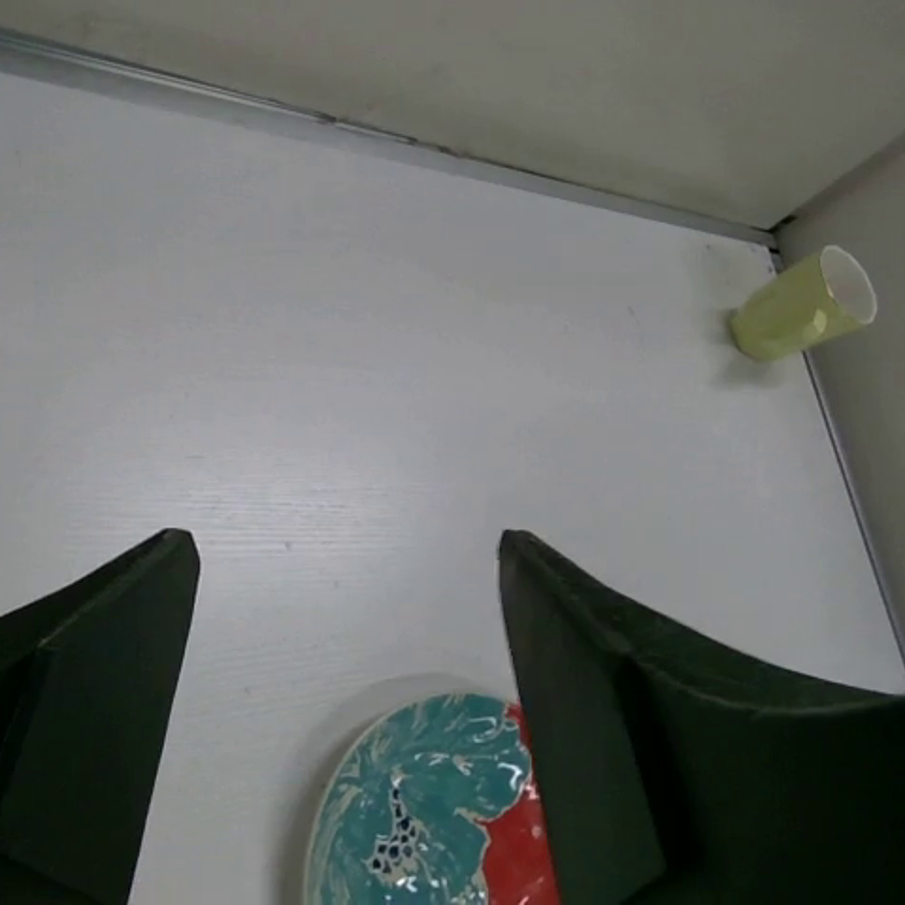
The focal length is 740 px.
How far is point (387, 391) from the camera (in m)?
0.543
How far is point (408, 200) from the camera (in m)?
0.620
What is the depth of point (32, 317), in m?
0.445
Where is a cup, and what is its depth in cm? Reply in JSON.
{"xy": [821, 300], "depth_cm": 68.0}
